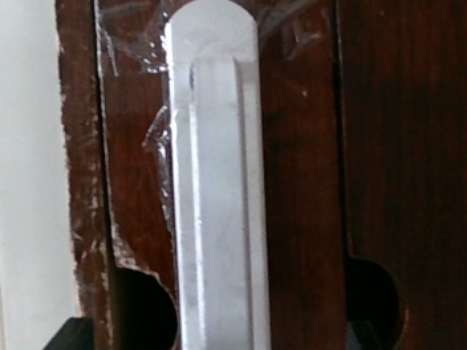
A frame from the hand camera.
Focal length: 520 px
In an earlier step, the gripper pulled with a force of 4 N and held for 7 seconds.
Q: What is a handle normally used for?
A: It is used to grip something so it can be pulled, opened or carried.
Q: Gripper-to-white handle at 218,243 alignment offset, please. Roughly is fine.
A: 2 mm right, 22 mm up
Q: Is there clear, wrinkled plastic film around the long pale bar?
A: Yes, there is.
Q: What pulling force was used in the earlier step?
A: 4 N
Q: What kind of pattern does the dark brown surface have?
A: Wood grain
